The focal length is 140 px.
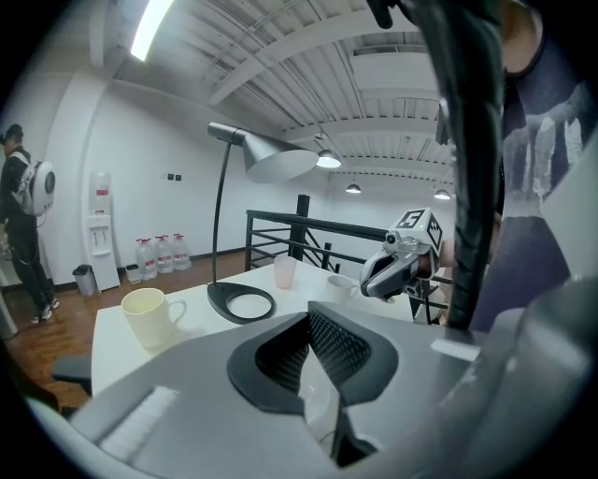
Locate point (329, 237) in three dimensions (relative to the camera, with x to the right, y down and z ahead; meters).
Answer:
(0.897, -0.005, 4.484)

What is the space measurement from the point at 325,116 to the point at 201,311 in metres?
3.13

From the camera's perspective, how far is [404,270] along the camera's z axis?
0.584 ft

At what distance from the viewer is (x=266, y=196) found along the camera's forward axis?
10.175 feet

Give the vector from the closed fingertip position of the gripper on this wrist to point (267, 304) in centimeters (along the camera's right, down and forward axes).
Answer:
(-10.4, 13.7, 26.0)

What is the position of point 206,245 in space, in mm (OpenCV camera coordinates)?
(-1670, 145, 2187)

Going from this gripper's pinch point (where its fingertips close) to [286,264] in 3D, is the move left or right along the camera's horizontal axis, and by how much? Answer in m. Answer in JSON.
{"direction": "left", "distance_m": 0.058}

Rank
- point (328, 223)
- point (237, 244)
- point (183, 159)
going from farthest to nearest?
point (237, 244) → point (183, 159) → point (328, 223)

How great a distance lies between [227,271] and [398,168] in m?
4.50

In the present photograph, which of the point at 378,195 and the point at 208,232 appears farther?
the point at 378,195

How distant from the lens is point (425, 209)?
0.649ft

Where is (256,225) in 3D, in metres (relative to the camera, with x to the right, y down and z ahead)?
(-0.964, -0.244, 2.926)

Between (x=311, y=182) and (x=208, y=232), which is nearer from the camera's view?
(x=208, y=232)

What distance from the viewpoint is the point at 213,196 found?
2148mm

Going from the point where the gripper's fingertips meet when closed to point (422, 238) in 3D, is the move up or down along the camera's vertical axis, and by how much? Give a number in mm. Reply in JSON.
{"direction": "up", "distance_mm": 52}

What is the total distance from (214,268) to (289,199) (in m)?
3.61

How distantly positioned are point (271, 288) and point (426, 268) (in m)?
0.43

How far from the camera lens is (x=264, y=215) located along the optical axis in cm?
132.5

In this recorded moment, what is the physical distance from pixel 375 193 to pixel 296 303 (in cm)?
495.8

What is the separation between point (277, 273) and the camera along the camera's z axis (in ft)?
1.49

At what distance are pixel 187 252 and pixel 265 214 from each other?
5.027 feet

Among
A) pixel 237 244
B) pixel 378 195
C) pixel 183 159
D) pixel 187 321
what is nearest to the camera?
pixel 187 321

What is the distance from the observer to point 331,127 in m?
2.24

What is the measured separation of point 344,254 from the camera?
97.4cm

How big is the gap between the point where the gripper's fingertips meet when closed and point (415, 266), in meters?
0.18

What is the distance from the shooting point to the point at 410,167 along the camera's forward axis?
2.90 metres

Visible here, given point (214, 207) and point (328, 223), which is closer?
point (328, 223)
